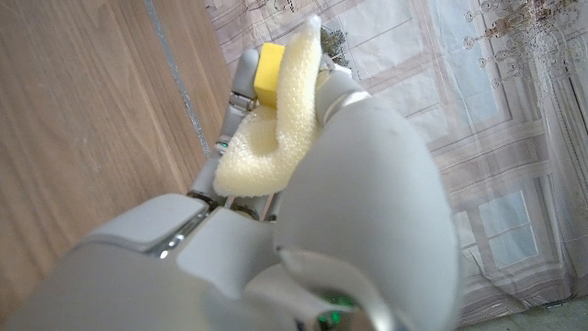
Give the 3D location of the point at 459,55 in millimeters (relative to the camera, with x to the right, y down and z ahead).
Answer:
(381, -254, 480)

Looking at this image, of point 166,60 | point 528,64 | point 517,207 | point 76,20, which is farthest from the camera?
point 517,207

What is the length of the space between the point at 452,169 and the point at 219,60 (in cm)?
62.4

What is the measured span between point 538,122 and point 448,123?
19.2 cm

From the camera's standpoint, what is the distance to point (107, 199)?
14.5 centimetres

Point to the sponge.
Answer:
(265, 138)

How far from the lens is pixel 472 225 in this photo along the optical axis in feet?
1.740

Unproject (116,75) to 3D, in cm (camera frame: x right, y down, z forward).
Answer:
(-16.6, -8.2, 18.7)

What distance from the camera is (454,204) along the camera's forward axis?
1.727 feet

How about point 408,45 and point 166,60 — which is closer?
point 166,60

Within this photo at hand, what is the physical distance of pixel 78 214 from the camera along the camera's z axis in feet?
0.414

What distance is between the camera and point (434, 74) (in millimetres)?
489

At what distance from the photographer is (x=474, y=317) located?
1.865ft

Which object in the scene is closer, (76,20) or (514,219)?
(76,20)

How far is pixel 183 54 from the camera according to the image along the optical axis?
1.067 feet

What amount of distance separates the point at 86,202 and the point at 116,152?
0.046m

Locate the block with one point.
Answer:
(270,73)

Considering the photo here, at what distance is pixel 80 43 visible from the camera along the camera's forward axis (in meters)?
0.164

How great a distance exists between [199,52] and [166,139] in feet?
0.809
